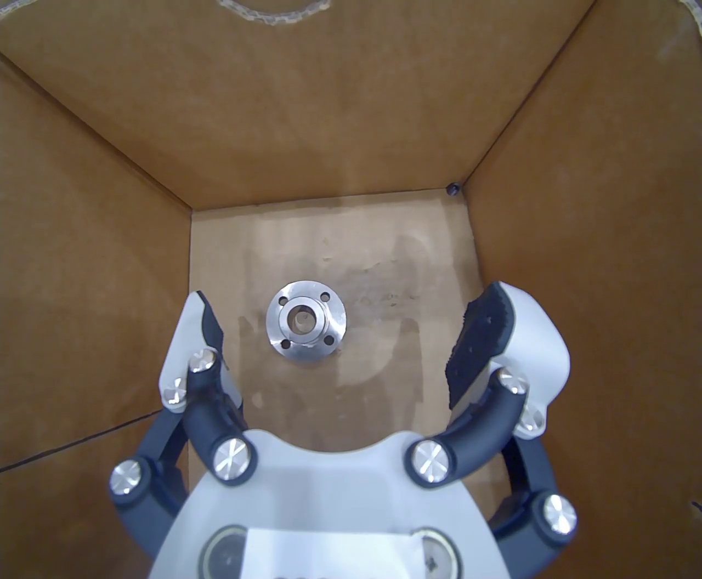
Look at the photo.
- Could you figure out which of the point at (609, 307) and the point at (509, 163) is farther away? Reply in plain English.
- The point at (509, 163) is deeper.
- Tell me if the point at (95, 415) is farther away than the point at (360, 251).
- Nope.
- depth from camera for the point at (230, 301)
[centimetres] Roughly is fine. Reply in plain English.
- The camera is 19cm from the point at (230, 301).
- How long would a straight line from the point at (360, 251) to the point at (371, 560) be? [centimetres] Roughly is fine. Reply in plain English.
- 17cm or so.
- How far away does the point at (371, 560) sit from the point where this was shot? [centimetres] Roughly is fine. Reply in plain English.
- Approximately 4cm.
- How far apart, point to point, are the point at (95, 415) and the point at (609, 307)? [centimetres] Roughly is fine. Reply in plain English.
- 22cm
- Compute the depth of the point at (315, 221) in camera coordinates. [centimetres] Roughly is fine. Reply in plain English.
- Somewhere near 20cm.
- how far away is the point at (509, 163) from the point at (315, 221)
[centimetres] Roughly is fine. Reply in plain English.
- Best guess: 13cm.
